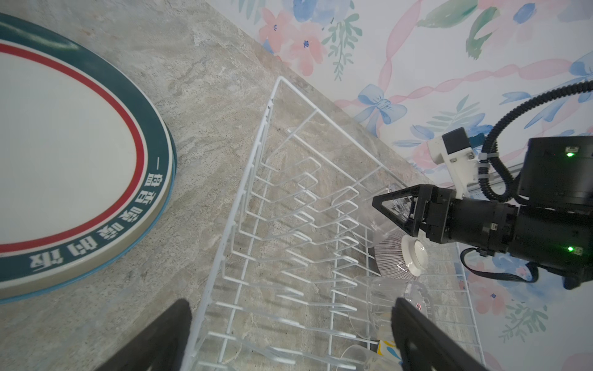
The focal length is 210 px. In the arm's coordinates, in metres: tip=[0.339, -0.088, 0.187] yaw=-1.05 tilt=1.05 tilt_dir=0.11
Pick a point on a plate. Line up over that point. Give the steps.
Plate: pixel (87, 148)
Going straight down, the gripper lands at: (195, 304)
Gap right in the image ~ -0.122 m
Gap up in the image ~ 0.119 m
Image right, in the arm's axes = (cos(yaw), sin(yaw)) = (cos(-1.05), sin(-1.05)) = (0.498, -0.867)
Image up, in the arm's axes = (-sin(yaw), cos(yaw)) = (0.867, 0.498)
Move = gap right * image right + gap up * image up = -0.122 * (0.498, -0.867) + 0.119 * (0.867, 0.498) = (0.042, 0.165) m
New position = tip + move = (0.339, -0.088) + (0.042, 0.165) = (0.381, 0.077) m
Distance to move = sqrt(0.042**2 + 0.165**2) = 0.170 m
Lined up before the move (within 0.02 m)? 0.170 >= 0.02, so no
